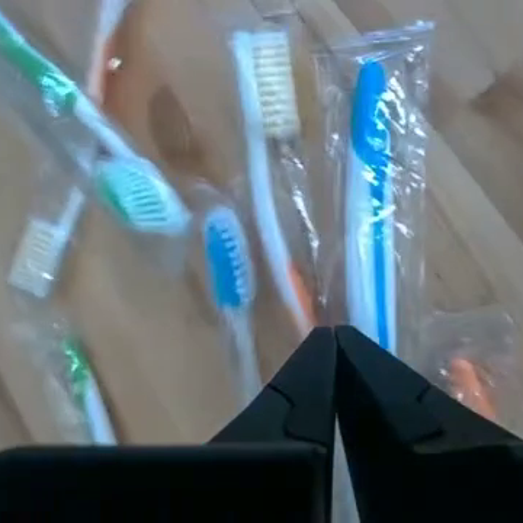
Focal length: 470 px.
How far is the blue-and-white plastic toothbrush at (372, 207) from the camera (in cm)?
12.7
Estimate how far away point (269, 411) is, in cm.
6.5
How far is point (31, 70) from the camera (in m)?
0.183
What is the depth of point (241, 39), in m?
0.140
